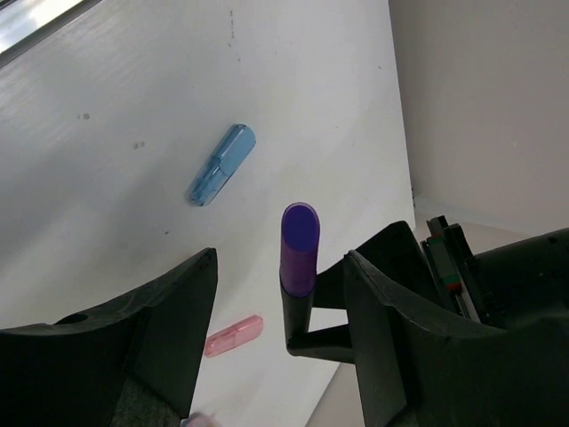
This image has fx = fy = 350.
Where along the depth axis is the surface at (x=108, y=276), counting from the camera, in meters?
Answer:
about 0.265 m
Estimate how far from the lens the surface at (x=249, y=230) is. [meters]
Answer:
about 0.377 m
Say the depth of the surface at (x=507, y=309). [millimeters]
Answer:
about 166 mm
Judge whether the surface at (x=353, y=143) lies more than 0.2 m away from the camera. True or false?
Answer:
true
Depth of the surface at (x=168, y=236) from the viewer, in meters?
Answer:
about 0.298 m
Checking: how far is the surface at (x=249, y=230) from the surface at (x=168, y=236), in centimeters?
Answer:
about 9.9 cm
